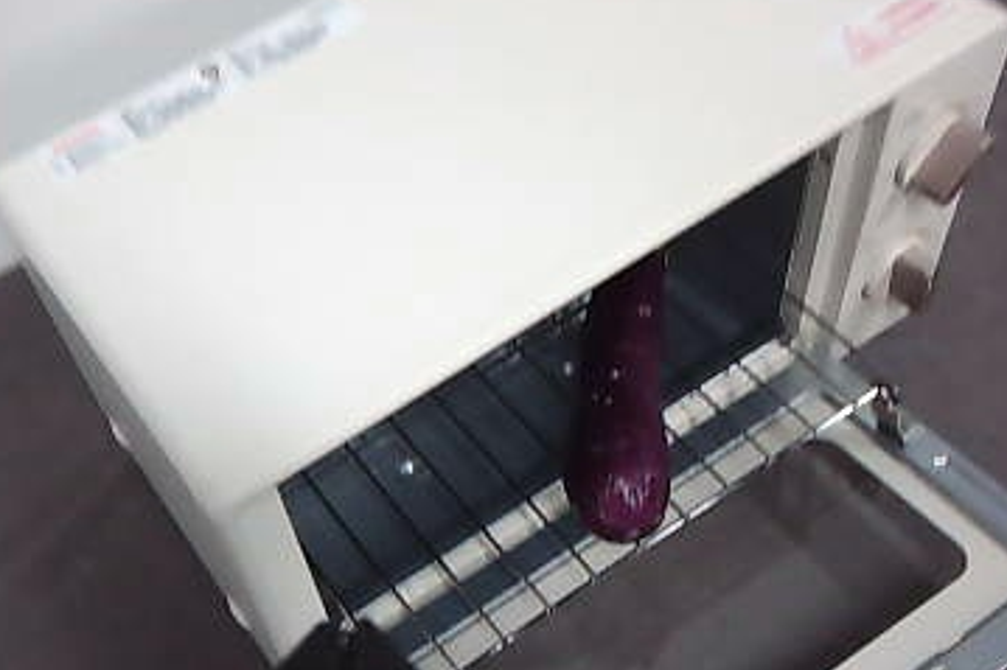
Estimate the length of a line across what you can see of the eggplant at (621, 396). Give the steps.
Real span ≈ 3.3 cm
Endpoints: (579, 396), (660, 396)
Apparent span = 660 − 579 = 81 px
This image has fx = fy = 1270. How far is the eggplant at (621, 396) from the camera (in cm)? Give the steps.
Depth = focal length × real span / apparent span = 1270 × 3.3 / 81 = 51.7 cm
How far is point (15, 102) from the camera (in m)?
0.719
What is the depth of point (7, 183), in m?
0.515
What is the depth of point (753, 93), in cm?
47.5
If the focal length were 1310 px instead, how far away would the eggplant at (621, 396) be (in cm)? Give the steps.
Depth = focal length × real span / apparent span = 1310 × 3.3 / 81 = 53.4 cm
